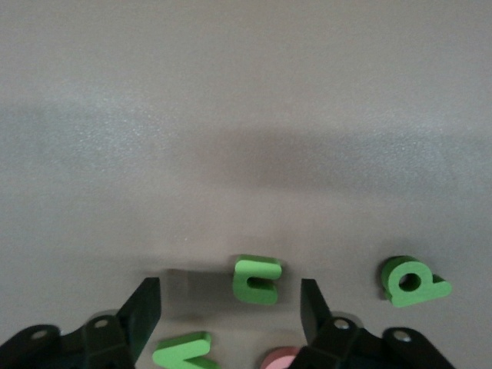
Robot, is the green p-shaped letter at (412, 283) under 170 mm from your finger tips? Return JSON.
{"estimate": true}
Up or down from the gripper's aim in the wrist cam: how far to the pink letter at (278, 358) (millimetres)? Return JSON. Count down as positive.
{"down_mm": 31}
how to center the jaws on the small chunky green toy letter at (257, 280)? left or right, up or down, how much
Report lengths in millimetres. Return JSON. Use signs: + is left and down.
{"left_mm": -15, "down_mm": -12}
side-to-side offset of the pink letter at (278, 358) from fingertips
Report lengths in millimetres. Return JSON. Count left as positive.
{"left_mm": -27}
